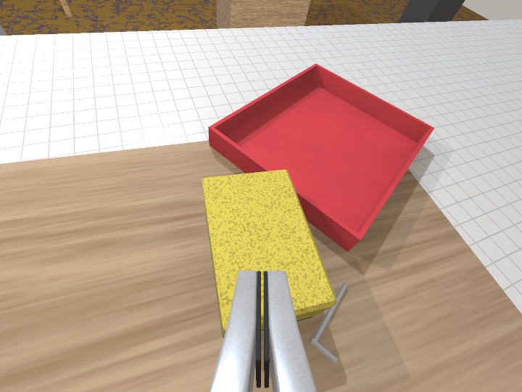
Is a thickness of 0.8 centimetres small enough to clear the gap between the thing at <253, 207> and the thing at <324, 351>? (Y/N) N
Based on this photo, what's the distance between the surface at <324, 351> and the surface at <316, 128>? 18.9 centimetres
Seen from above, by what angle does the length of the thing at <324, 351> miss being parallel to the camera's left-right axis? 52°
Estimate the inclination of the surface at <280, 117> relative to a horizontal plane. 0°
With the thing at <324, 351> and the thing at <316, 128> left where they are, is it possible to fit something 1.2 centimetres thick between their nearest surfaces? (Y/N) Y
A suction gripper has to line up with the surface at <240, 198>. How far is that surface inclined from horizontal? 0°
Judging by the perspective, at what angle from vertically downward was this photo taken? 35°
